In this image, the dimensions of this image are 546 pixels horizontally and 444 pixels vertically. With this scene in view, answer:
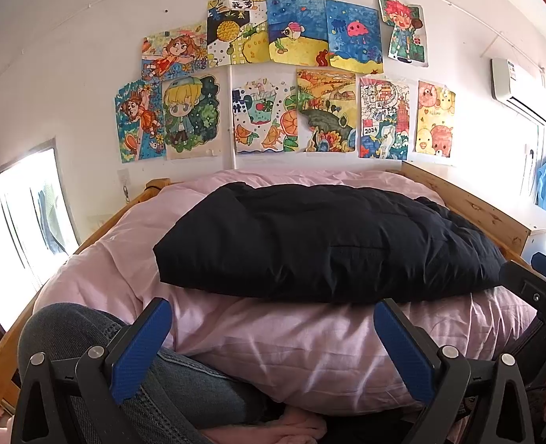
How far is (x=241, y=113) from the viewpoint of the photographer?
0.909 m

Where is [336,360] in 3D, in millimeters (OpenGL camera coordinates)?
(70, -152, -232)

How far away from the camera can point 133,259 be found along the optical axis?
31.7cm

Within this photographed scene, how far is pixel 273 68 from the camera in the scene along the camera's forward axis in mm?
839

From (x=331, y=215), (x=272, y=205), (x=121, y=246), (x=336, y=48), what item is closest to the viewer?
(x=331, y=215)

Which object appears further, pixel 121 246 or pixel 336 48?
pixel 336 48

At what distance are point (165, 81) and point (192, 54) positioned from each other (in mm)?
157

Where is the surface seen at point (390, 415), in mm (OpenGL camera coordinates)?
(161, -261, -225)

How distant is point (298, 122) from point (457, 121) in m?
0.867

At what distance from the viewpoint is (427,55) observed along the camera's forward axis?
0.792 m

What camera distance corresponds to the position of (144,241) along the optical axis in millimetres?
404

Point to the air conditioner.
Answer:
[514, 86]

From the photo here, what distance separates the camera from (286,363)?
0.231 metres

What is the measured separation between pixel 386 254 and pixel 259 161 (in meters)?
0.820

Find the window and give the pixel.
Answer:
(20, 208)

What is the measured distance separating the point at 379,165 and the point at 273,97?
21.71 inches

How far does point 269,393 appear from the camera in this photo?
24.0 centimetres

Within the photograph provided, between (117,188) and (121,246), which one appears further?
(117,188)

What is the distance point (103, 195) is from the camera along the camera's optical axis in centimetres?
100.2
